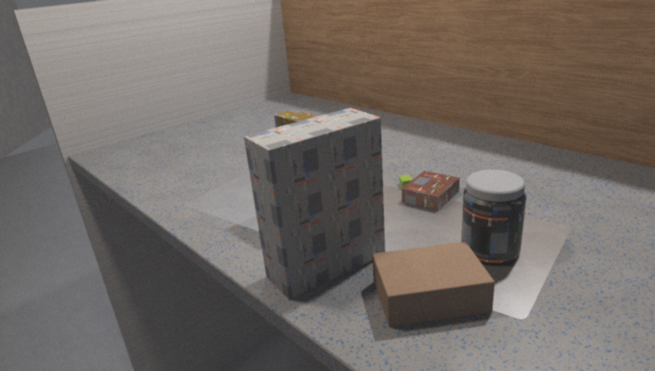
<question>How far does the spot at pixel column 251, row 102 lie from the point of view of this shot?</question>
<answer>around 155.8 centimeters</answer>
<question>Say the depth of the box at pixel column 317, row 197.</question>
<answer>around 59.7 centimeters</answer>
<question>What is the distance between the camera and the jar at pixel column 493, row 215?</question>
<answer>around 62.3 centimeters</answer>
